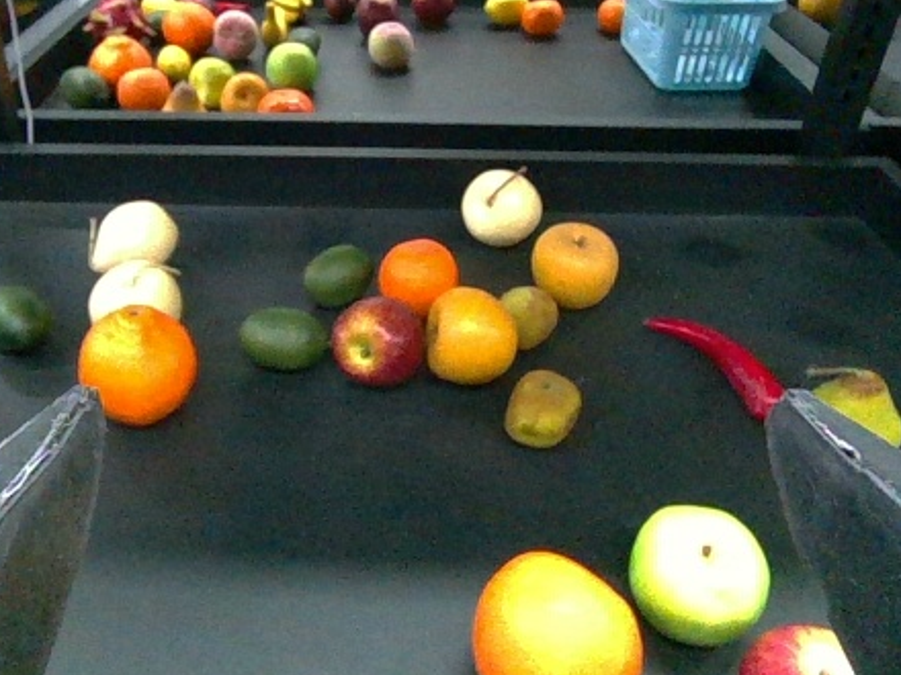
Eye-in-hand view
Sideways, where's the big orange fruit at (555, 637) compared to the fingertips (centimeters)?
9.9 to the right

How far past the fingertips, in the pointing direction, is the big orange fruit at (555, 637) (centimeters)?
20.4

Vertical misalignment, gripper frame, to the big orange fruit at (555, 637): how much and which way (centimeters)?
35.0 down

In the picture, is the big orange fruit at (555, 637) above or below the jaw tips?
below

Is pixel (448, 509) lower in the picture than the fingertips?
yes

